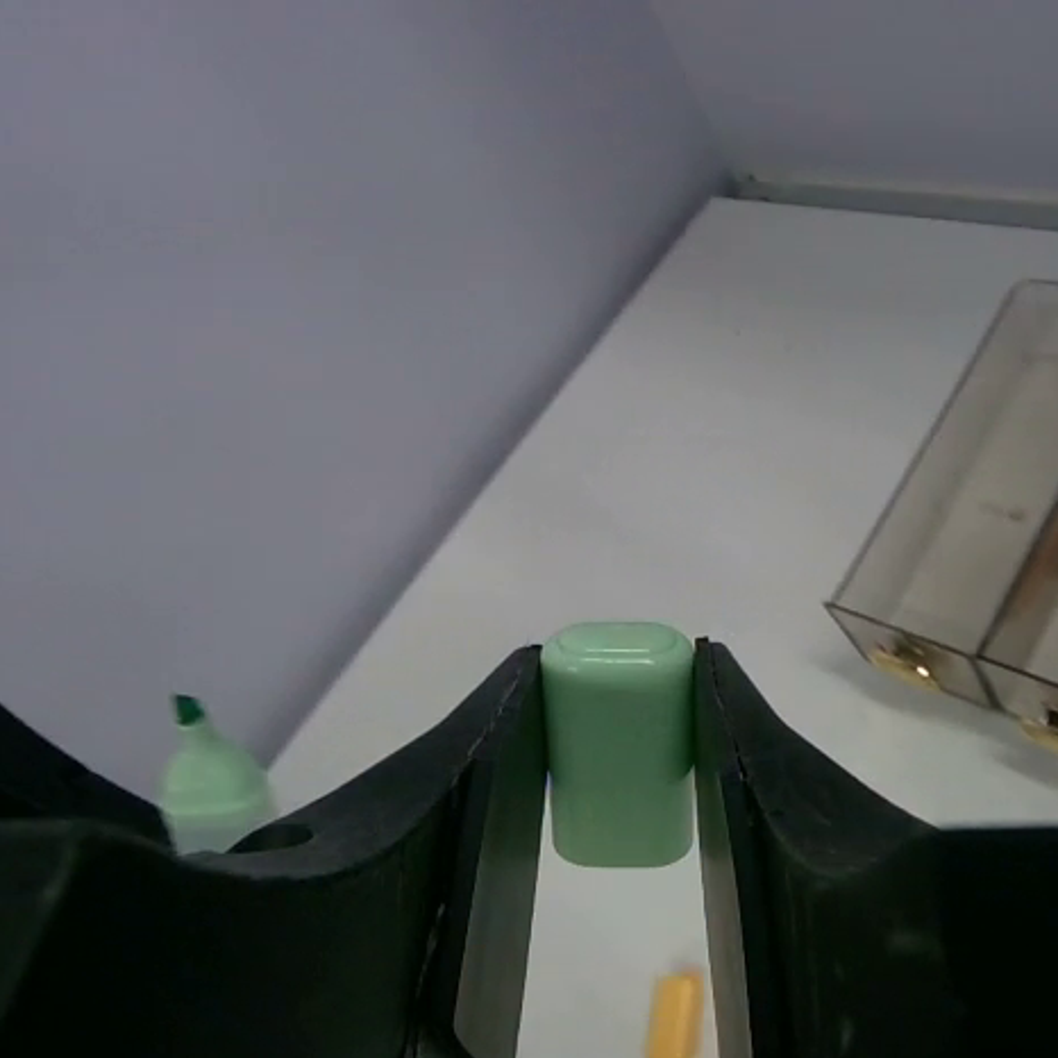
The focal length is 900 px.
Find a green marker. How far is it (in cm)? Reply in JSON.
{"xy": [616, 679], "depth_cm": 13.0}
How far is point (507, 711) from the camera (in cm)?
11.2
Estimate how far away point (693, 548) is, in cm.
59.4
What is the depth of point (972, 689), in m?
0.429
